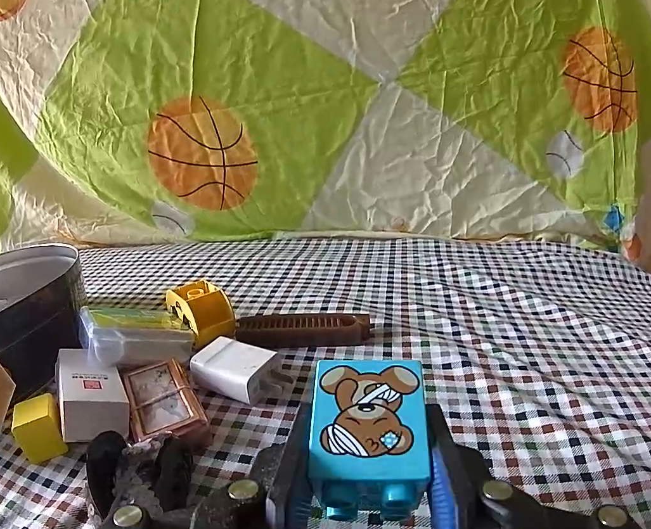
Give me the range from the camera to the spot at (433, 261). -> 17.1 inches.
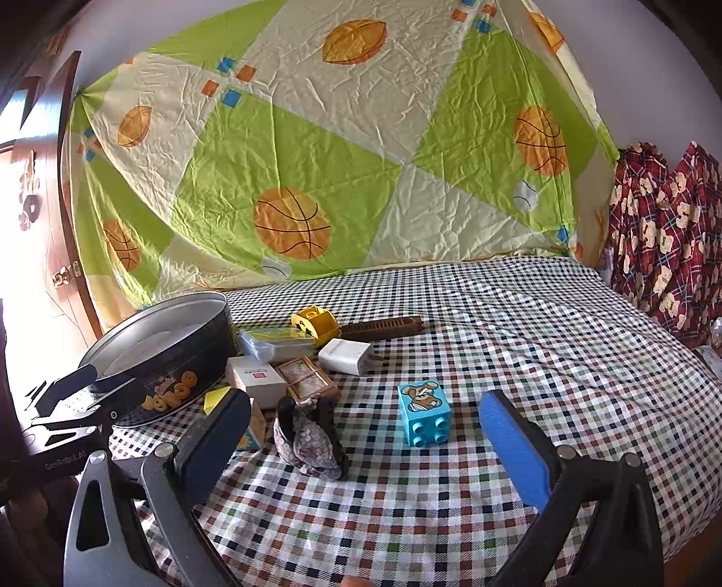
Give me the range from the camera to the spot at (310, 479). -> 6.6 inches.
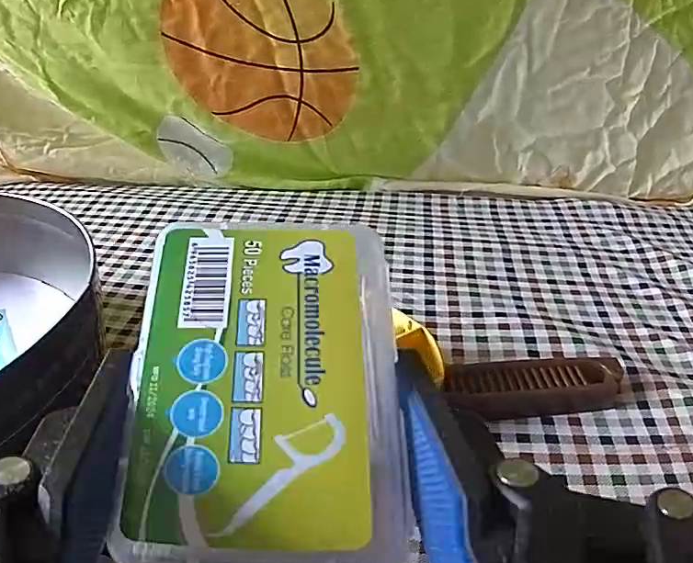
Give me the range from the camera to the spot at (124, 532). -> 3.4 inches.
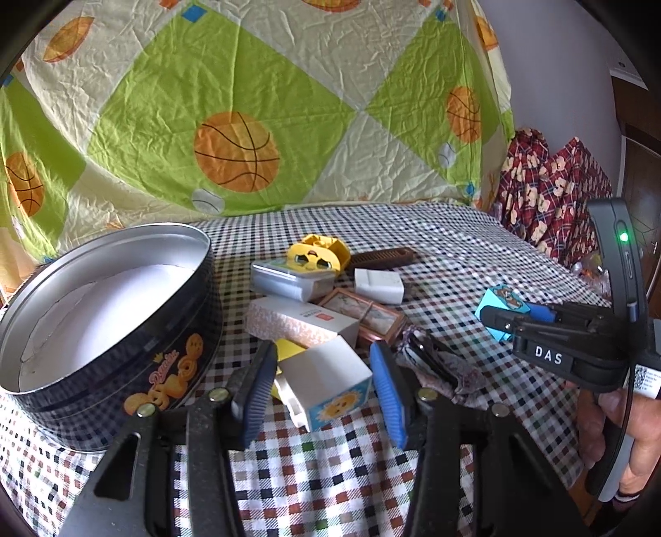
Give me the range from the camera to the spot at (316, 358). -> 4.8 inches.
